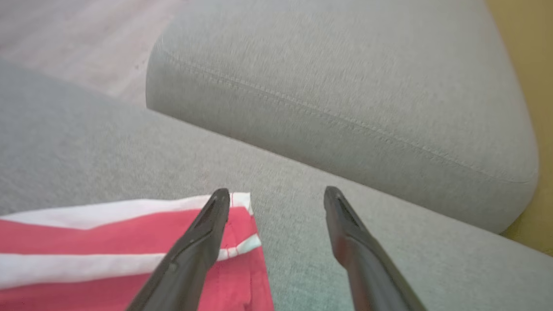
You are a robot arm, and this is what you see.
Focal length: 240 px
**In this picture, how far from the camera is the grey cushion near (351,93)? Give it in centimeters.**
29.1 cm

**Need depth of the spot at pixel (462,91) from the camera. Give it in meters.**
0.312 m

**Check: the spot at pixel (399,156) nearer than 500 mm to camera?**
yep

